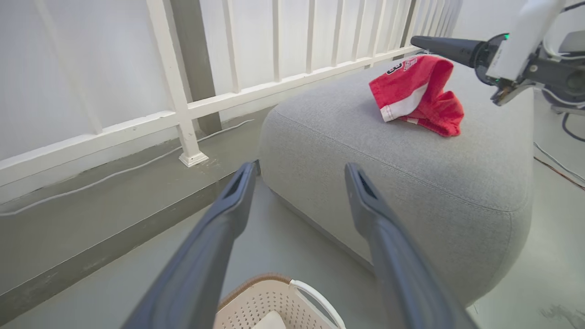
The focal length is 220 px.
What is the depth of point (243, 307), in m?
0.38
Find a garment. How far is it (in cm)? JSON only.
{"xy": [413, 101], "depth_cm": 38.6}
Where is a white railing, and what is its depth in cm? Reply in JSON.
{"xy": [435, 14], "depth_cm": 199.8}
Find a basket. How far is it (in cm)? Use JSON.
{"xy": [268, 293], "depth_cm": 39.6}
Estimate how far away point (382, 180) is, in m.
0.37
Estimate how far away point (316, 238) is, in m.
0.61
